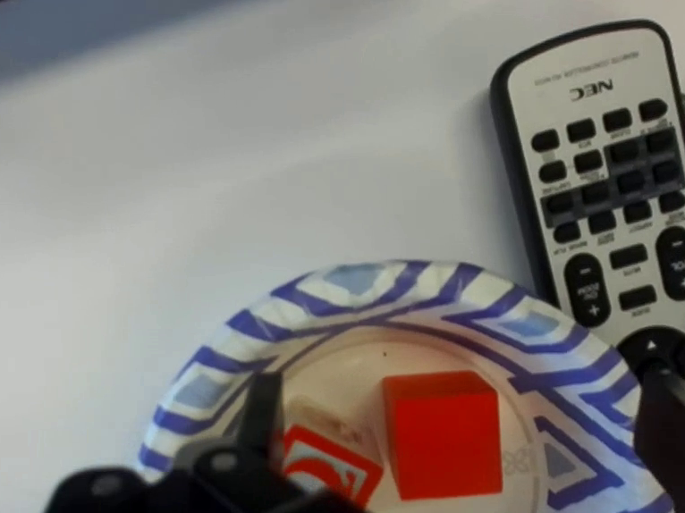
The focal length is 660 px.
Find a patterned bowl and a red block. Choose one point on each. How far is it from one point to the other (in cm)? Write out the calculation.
Patterned bowl: pixel (498, 332), depth ≈ 18.4 cm
Red block: pixel (443, 423), depth ≈ 19.1 cm
Offset across the image ≈ 3.0 cm
Depth offset = 19.1 - 18.4 = 0.7 cm
Total distance = sqrt(offset across the image^2 + depth offset^2) = sqrt(3.0^2 + 0.7^2) = 3.1 cm
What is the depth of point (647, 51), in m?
0.184
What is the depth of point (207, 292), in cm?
20.2
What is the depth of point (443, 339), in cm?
20.0
